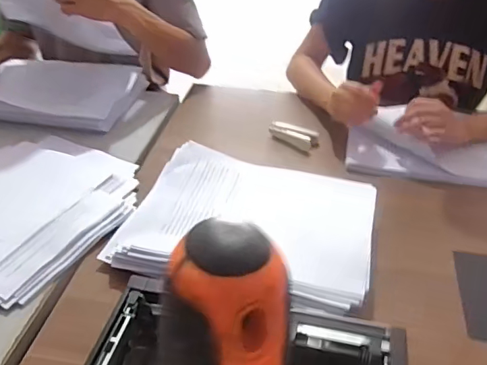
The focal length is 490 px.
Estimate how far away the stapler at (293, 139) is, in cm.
88.9
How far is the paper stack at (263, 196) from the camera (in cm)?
66.2
